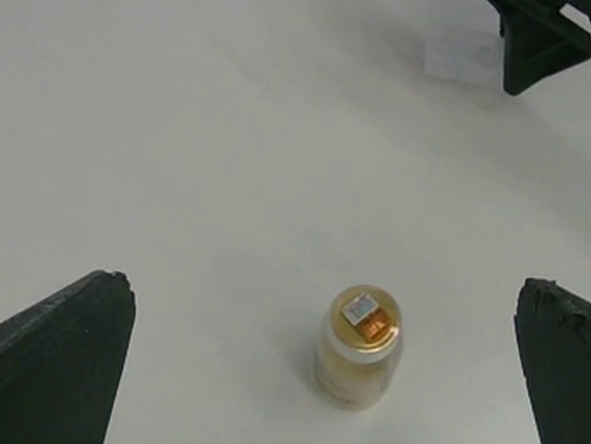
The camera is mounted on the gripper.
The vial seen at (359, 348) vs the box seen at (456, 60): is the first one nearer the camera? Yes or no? yes
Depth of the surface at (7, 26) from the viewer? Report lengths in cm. 57.8 centimetres
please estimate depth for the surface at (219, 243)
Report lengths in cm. 47.6 centimetres
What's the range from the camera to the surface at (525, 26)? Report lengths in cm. 43.9 centimetres
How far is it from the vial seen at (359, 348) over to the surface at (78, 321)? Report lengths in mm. 239 millimetres
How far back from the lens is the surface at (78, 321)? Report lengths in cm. 12.2 centimetres
